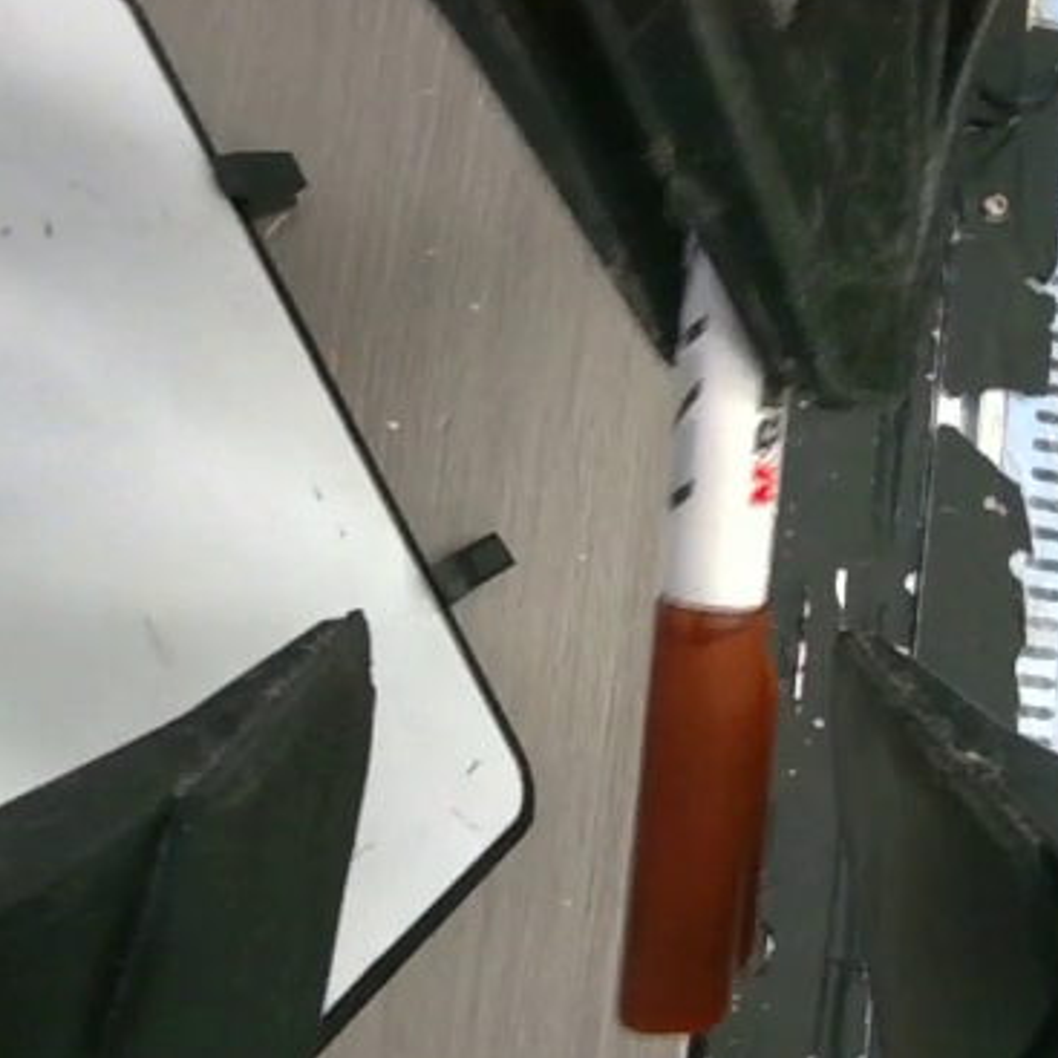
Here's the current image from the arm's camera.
<question>Looking at the marker, how wide is it (cm)? Number only.</question>
<answer>1.0</answer>
<question>If you measured the marker with a tape, what would you get along its longest side (cm)? Number only.</question>
<answer>6.4</answer>
<question>Camera-to-marker range (cm)? Number only.</question>
<answer>11.2</answer>
